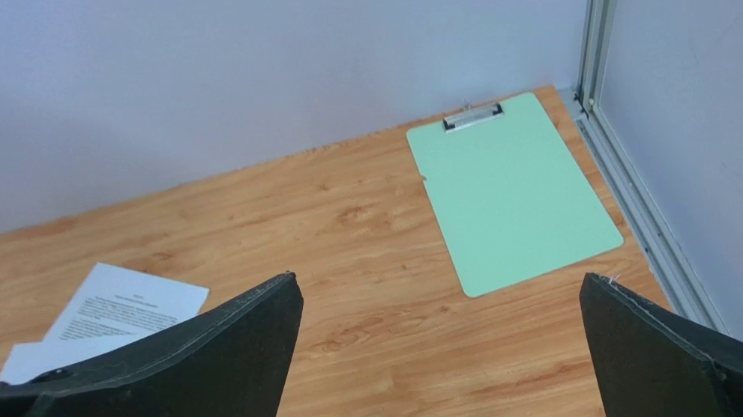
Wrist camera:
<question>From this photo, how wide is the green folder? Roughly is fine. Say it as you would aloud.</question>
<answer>Nine inches.</answer>
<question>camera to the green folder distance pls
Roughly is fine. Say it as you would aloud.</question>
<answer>Twenty-six inches.</answer>
